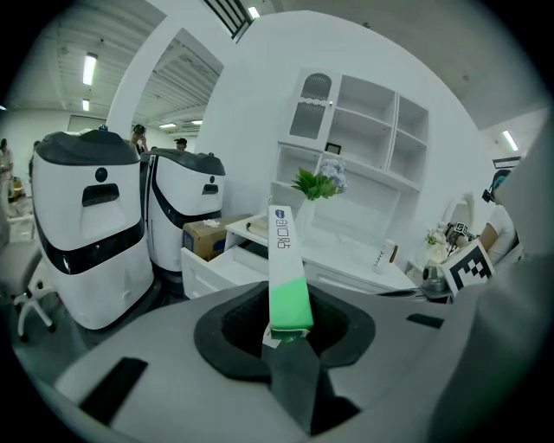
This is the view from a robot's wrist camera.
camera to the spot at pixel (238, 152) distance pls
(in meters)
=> About 1.146 meters
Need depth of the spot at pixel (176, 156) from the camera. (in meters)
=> About 0.639 meters
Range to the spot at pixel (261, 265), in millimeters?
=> About 623 millimeters
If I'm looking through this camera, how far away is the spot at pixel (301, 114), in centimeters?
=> About 69.9 centimeters
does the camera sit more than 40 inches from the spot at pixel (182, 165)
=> Nope
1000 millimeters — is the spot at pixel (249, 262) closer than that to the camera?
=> Yep
